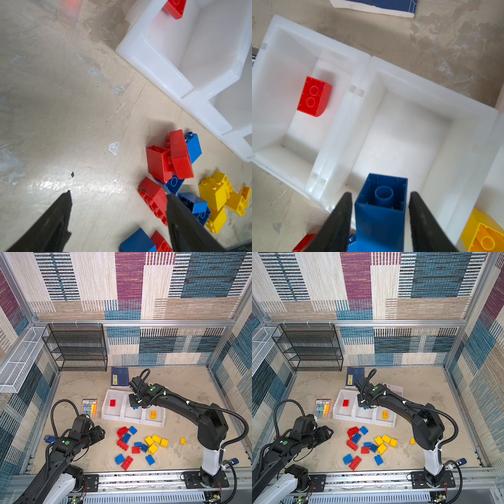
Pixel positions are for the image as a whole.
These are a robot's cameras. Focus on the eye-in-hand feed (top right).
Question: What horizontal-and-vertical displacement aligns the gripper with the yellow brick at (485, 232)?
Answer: 10.9 cm right, then 8.1 cm down

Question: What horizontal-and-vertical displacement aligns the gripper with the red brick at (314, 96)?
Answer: 9.1 cm left, then 1.8 cm up

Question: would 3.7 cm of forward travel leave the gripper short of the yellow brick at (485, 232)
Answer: no

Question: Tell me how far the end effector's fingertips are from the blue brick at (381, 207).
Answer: 0.8 cm

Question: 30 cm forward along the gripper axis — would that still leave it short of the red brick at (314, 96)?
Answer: no

